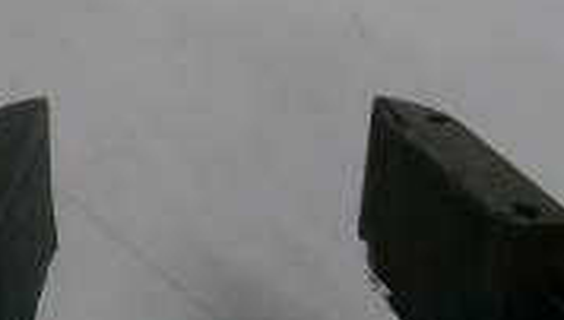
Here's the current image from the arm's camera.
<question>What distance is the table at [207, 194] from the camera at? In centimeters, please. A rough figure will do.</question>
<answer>15 centimeters from the camera.</answer>
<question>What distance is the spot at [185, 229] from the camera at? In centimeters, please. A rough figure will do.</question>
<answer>15 centimeters from the camera.</answer>
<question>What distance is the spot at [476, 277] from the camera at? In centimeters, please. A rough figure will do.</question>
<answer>8 centimeters from the camera.</answer>
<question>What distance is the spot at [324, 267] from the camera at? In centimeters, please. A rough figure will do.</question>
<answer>15 centimeters from the camera.</answer>
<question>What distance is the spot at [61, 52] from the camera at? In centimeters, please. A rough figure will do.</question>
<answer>17 centimeters from the camera.</answer>
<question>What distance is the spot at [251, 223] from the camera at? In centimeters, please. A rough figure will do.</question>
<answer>15 centimeters from the camera.</answer>
